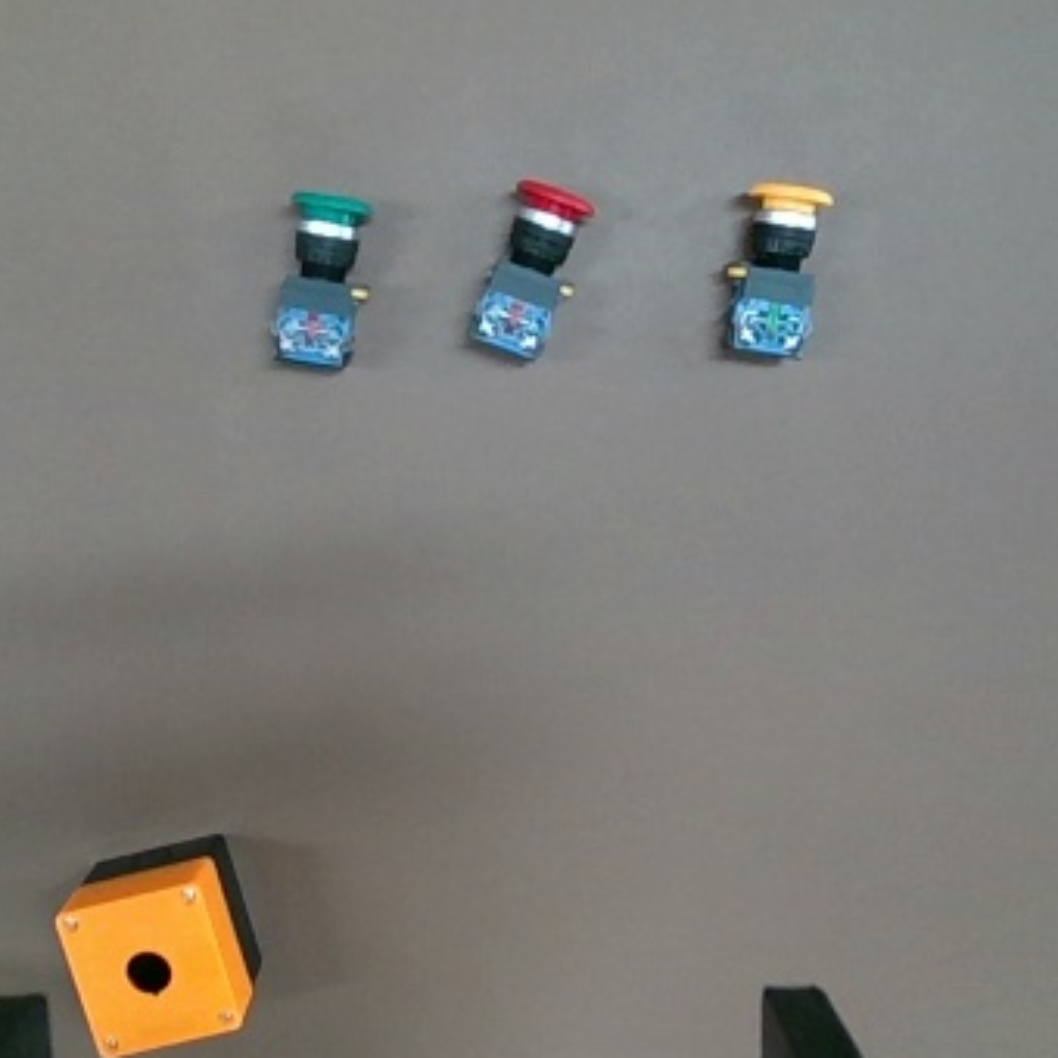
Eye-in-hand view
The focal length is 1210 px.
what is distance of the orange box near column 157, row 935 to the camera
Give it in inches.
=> Around 22.6 in
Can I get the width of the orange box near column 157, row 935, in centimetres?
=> Around 8.5 cm
